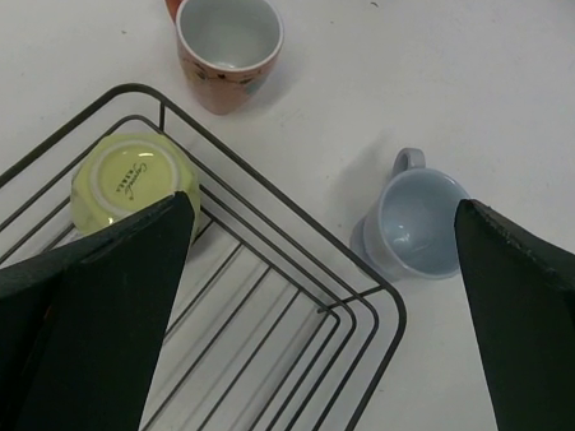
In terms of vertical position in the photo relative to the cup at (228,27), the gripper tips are further down.
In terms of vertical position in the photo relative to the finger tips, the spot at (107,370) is further down.
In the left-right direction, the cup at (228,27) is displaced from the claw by 9.3 centimeters to the left.
